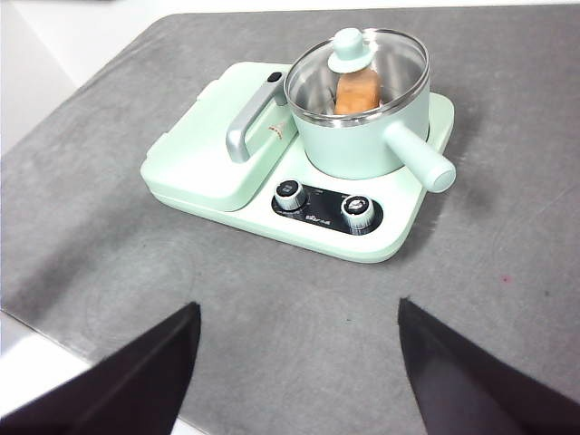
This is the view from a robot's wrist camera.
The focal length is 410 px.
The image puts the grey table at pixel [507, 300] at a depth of 40.0 cm.
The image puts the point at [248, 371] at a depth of 42.2 cm.
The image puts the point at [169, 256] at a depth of 54.8 cm.
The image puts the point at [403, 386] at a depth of 37.6 cm.
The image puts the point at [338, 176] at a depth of 47.8 cm.
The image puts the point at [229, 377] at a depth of 42.3 cm.
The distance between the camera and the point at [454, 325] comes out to 39.8 cm.
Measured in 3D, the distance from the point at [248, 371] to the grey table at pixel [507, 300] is 26.6 cm.
